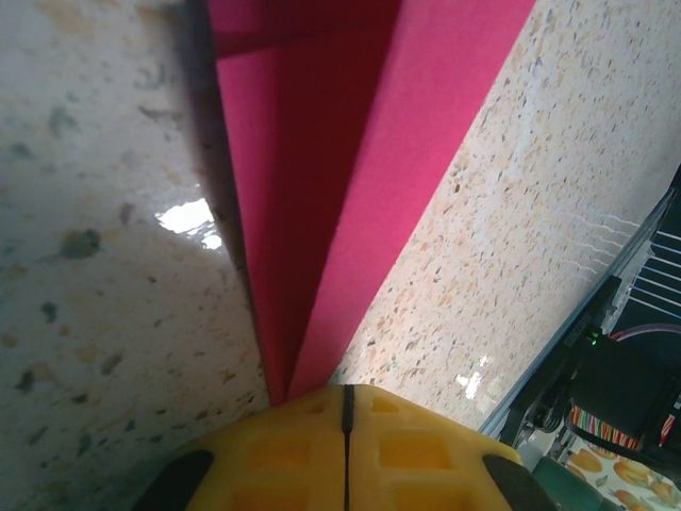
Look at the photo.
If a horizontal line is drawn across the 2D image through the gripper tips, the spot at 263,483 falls below it.
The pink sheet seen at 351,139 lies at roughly 5 centimeters from the camera.
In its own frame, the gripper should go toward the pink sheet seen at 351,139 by 0 centimeters to the right and 6 centimeters up.
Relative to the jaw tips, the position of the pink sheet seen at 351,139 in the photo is higher.
